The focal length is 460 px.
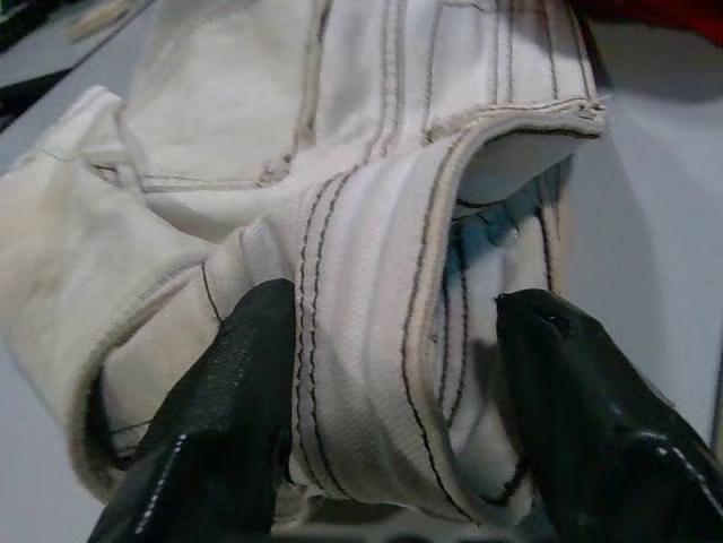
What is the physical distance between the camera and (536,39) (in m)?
0.165

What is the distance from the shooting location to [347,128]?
0.160 metres

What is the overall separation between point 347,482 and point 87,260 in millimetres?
131

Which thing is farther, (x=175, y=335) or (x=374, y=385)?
(x=175, y=335)

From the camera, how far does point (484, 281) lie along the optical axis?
0.370ft

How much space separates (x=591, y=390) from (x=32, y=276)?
0.700 feet

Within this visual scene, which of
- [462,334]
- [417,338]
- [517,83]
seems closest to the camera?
[417,338]

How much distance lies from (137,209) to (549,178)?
134 mm

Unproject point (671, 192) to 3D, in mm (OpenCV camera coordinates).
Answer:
(86, -23, 126)

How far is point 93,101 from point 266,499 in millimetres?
310

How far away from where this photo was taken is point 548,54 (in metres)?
0.160

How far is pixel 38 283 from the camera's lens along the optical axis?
0.607 ft

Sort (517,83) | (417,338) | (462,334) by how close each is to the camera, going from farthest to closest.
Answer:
1. (517,83)
2. (462,334)
3. (417,338)

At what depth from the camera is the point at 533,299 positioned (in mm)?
83

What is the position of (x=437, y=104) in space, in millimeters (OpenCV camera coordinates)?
(25, -58, 155)

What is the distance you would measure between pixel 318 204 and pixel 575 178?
84 mm

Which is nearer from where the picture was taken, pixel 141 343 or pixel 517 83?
pixel 141 343

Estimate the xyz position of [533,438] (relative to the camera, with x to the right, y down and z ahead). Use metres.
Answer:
(0.028, 0.026, 0.074)

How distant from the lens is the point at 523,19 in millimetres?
169

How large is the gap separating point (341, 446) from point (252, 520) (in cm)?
2.0

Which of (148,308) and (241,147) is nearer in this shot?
(148,308)

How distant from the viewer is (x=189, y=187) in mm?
163

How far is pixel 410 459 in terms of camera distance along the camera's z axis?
74mm
